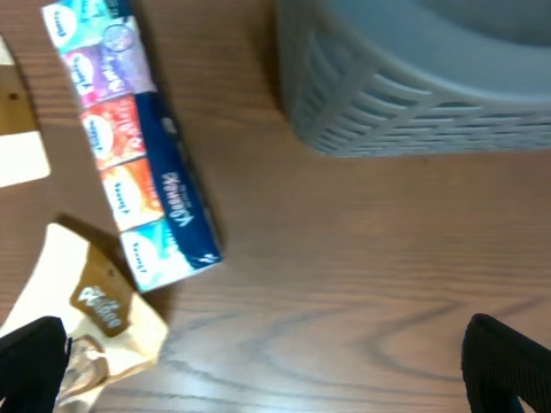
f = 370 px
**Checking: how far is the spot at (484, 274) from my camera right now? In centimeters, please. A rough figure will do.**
39 cm

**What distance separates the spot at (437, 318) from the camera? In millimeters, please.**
383 mm

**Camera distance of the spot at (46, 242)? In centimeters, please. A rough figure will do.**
33 cm

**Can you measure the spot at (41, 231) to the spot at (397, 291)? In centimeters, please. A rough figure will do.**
35 cm

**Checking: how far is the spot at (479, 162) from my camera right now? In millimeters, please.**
405 mm

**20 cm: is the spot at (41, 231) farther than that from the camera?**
yes

